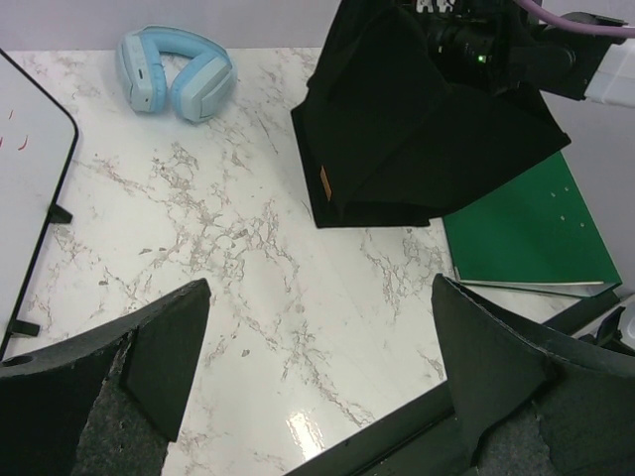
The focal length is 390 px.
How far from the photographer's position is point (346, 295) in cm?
55.9

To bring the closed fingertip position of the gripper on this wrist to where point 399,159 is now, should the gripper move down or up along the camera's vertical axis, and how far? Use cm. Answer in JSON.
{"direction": "up", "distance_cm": 11.6}

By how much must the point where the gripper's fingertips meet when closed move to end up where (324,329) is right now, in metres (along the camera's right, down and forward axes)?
(0.004, 0.102, 0.372)

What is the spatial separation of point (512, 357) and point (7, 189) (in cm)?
51.1

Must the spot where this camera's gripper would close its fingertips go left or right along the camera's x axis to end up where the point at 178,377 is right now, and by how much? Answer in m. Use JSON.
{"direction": "left", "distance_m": 0.042}

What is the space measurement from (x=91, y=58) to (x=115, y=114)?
5.15 inches

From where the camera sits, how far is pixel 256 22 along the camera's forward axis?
734 millimetres

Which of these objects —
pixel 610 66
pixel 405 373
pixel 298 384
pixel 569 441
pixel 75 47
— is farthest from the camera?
pixel 75 47

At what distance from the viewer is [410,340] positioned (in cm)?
55.4

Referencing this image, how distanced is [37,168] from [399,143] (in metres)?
0.427

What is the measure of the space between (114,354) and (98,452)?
1.9 cm

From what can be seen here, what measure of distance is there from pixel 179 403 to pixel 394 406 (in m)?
0.437

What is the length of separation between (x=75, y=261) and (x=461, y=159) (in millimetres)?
489

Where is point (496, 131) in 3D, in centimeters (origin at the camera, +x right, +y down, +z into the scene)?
(19.7, -12.3, 43.9)

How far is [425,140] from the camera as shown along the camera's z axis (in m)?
0.441

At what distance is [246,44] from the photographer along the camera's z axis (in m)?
0.765

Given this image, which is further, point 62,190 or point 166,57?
point 166,57

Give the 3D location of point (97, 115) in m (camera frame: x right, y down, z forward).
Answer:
(-0.341, -0.188, 0.581)

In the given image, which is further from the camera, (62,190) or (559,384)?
(62,190)

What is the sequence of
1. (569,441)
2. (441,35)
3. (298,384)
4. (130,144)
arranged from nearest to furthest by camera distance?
(569,441) < (441,35) < (298,384) < (130,144)

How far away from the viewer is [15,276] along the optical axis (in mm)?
406

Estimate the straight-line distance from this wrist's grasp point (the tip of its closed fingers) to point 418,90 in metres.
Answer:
0.329

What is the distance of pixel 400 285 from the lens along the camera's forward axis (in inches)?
23.47

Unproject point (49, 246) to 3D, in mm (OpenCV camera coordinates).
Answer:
(-332, 8, 465)

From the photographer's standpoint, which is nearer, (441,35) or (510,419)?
(510,419)

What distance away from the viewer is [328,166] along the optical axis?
0.579m

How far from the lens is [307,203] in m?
0.620
